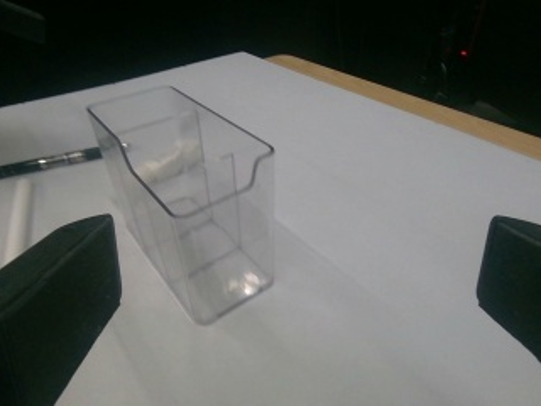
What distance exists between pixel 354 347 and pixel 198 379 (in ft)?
0.289

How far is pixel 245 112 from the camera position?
0.467m

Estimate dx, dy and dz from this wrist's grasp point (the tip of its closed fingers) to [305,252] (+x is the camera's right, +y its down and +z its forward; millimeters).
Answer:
(21, 28, 157)

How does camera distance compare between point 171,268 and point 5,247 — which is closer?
point 171,268

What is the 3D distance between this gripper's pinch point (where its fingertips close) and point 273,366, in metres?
0.118

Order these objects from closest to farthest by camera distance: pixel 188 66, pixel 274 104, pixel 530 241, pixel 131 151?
pixel 530 241 → pixel 131 151 → pixel 274 104 → pixel 188 66

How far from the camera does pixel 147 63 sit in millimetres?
808

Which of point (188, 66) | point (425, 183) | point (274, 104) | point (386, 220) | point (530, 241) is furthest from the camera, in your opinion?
point (188, 66)

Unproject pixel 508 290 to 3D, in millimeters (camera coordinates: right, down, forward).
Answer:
(51, 19, 80)

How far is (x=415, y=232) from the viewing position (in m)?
0.287

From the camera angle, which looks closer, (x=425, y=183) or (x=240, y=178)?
(x=240, y=178)

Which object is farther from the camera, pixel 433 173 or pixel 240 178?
pixel 433 173

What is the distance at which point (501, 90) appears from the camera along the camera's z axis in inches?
70.93

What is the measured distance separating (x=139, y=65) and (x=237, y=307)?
720 mm

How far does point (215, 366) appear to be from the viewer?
7.82 inches

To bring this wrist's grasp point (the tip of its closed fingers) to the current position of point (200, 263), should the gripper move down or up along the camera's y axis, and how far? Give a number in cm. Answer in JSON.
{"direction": "down", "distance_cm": 2.3}

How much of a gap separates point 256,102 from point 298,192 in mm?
212

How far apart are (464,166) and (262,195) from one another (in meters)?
0.257

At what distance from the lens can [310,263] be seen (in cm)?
26.2

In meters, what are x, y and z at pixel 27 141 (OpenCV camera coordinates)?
(-0.278, -0.071, 0.407)

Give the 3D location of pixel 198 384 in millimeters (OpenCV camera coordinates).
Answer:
(-38, 96, 190)

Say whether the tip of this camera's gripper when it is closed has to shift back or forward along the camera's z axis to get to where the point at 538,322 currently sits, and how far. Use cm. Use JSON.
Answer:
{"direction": "back", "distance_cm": 3.8}

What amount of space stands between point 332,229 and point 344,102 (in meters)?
0.257

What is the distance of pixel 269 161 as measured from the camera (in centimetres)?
18.5

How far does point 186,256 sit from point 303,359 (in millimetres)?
88

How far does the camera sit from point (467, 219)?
299 millimetres

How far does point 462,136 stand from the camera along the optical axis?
1.343 feet
